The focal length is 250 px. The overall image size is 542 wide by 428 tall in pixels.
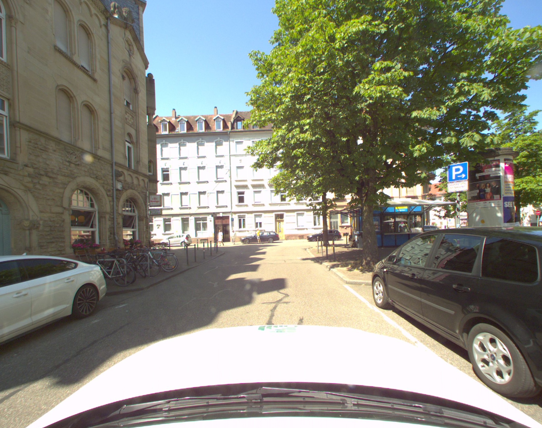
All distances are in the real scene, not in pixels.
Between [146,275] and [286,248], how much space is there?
13074 mm

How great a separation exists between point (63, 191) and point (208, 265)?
21.6 ft

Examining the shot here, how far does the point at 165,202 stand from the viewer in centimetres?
3599

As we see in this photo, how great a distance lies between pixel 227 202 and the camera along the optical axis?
117 feet

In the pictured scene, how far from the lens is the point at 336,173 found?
9878 mm

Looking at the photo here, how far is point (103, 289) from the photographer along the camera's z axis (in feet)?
18.5

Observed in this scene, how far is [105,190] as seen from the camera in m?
12.8

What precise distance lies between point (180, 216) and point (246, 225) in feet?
31.0

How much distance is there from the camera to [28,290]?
389 cm

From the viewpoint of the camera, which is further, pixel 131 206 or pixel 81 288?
pixel 131 206

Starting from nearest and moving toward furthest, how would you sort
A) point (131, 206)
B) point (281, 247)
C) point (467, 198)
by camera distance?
point (467, 198)
point (131, 206)
point (281, 247)

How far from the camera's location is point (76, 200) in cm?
1132

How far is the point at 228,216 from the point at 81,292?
3083cm

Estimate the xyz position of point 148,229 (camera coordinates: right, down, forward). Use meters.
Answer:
(-8.19, 1.06, 16.67)

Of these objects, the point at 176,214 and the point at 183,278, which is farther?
the point at 176,214

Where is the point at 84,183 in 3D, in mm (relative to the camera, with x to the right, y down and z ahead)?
(-8385, -1307, 11410)

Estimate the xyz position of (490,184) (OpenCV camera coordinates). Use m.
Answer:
(7.95, -1.05, 8.92)

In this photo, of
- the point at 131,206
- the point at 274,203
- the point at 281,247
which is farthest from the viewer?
the point at 274,203

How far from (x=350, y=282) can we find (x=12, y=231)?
11305 mm

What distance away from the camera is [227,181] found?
118 ft

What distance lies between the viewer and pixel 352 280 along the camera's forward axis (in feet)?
23.4

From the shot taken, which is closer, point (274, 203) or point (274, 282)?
point (274, 282)

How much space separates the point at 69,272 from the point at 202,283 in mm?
3566
